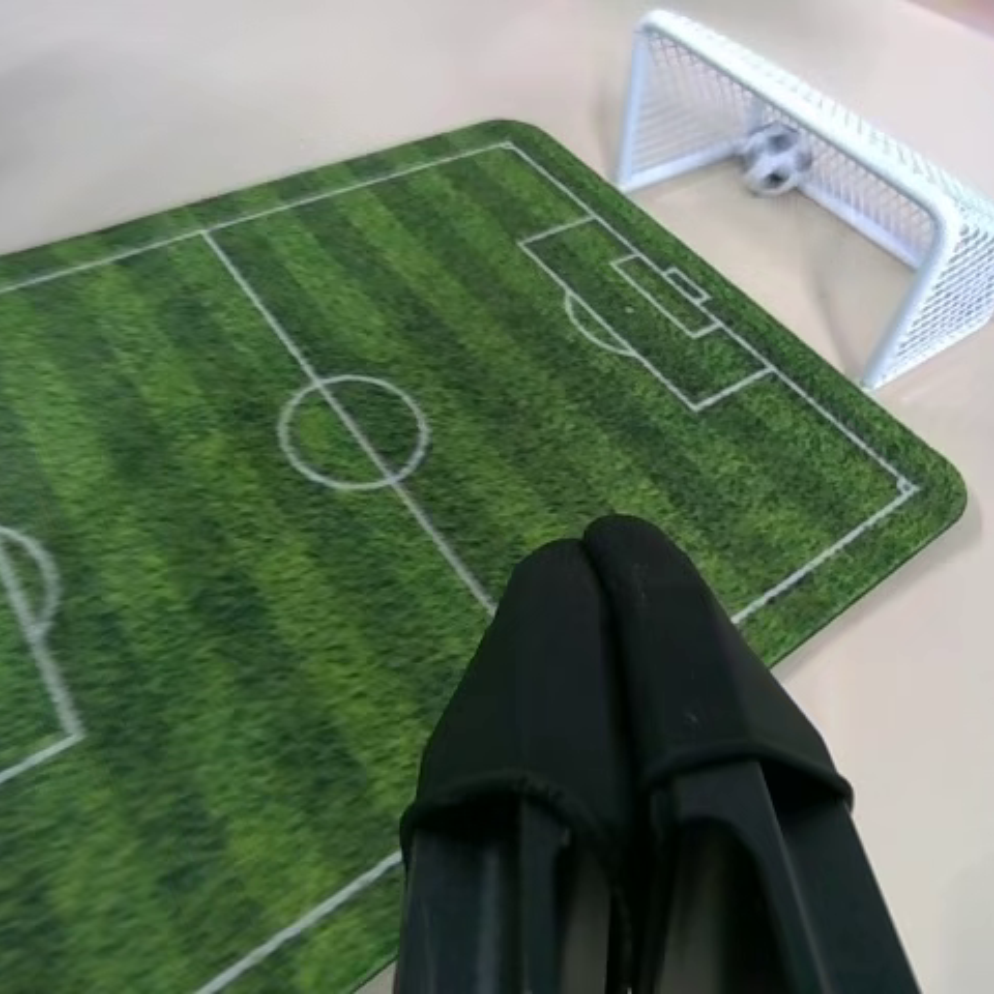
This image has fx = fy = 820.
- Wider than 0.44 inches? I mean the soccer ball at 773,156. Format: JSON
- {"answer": true}
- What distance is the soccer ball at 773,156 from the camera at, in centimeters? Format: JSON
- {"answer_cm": 27.6}
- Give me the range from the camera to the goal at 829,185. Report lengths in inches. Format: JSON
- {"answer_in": 11.3}
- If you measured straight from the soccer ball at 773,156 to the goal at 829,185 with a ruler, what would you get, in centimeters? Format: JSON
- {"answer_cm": 2.6}
